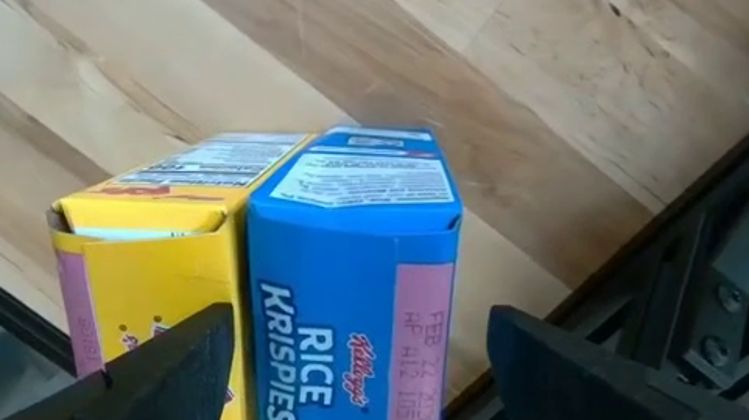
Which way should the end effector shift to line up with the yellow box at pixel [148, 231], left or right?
Confirmed: left.
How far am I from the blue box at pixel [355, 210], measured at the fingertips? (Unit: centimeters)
I estimate 2.7 cm.
